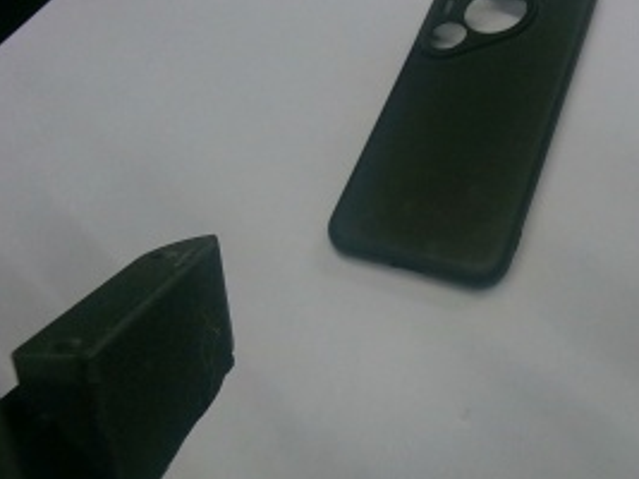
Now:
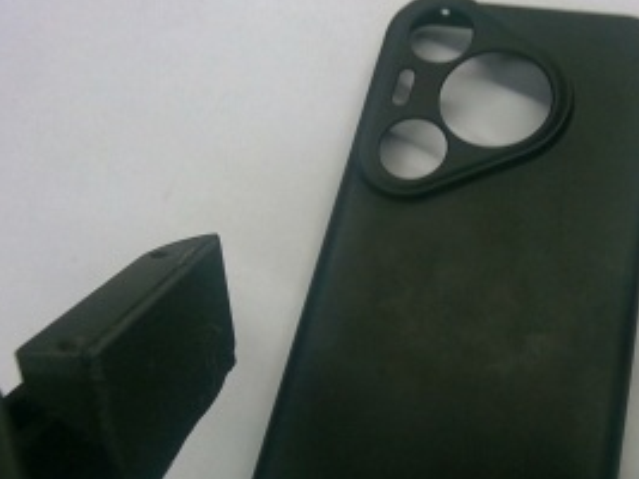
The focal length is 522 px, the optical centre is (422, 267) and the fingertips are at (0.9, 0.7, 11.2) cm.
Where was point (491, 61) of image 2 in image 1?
out of view
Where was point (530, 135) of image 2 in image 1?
[513, 31]
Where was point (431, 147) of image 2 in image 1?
[458, 35]
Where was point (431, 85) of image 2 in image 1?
[462, 6]
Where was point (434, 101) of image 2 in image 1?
[462, 13]
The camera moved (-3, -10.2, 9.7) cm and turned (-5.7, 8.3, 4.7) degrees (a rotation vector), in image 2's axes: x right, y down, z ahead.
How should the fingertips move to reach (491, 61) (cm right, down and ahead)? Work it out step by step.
Same point in image 1: out of view, so can't triangulate
Depth by eye ≈ 14.4 cm
Right of the camera = (x − centre x) × depth / focal length = (491 − 422) × 14.4 / 522 = 1.9 cm
Down from the camera = (y − centre y) × depth / focal length = (61 − 267) × 14.4 / 522 = -5.7 cm
Offset = (right, down, depth) − fingertips = (1.9, -5.7, 14.4) − (0.9, 0.7, 11.2) = (1.0, -6.4, 3.2) cm
Would closing now pinch that exact spot? no
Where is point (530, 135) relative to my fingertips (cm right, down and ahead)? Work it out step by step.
Same point in image 1: (513, 31)
Lens distortion: small
Without the rotation = (513, 31) rotated by (5.7, -8.3, -4.7) degrees = (417, -35)
Disparity in y = -35 − 135 = -170 px
Pixels from centre = -35 − 267 = -302 px
Depth = (focal length × move down − pixels from centre × move ahead) / disparity = (522 × (-10.2) − (-302) × 9.7) / (-170) = (-5324.4 − (-2929.4)) / (-170) = -2395 / (-170) = 14.1 cm
Right of the camera = (x − centre x) × depth / focal length = (530 − 422) × 14.1 / 522 = 2.9 cm
Down from the camera = (y − centre y) × depth / focal length = (135 − 267) × 14.1 / 522 = -3.6 cm
Offset = (right, down, depth) − fingertips = (2.9, -3.6, 14.1) − (0.9, 0.7, 11.2) = (2.0, -4.3, 2.9) cm
Would closing now pinch that exact spot? no
